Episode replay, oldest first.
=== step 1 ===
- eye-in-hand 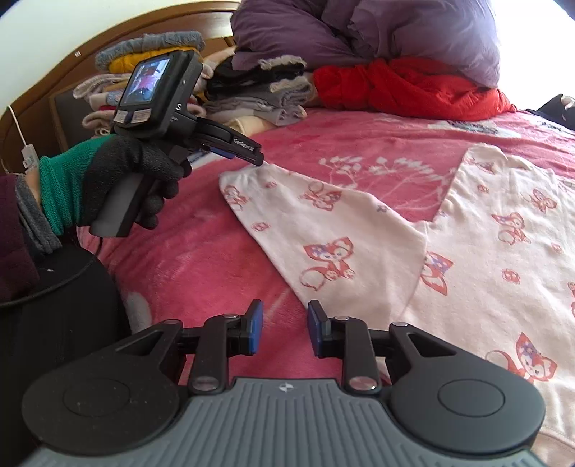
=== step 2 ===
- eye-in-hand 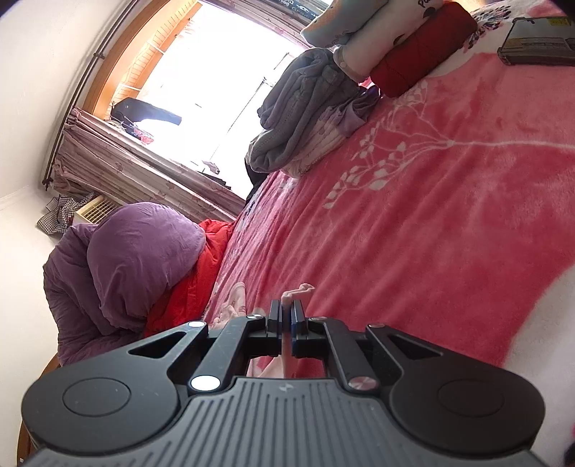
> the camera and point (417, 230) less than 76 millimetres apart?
nope
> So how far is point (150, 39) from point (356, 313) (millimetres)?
3585 millimetres
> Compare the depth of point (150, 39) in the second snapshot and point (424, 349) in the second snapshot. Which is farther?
point (150, 39) in the second snapshot
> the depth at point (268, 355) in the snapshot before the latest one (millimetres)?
142 millimetres
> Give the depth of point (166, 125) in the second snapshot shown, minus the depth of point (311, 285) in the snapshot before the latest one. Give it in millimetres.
2471 millimetres
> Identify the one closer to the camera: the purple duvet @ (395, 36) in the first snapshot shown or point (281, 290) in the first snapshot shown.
point (281, 290) in the first snapshot shown
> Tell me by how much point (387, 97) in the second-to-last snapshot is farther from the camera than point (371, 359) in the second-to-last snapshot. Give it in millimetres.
425 millimetres
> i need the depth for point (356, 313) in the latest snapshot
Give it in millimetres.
192 millimetres
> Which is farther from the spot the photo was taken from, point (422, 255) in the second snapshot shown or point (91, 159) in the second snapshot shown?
point (91, 159) in the second snapshot shown
